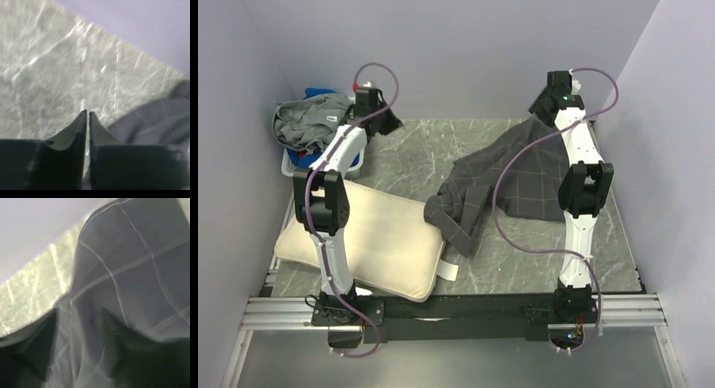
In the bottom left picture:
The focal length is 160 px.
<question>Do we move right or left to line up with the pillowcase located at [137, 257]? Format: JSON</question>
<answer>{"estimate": "right"}</answer>
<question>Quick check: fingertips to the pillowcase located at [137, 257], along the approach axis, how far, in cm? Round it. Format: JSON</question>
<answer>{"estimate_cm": 12}</answer>
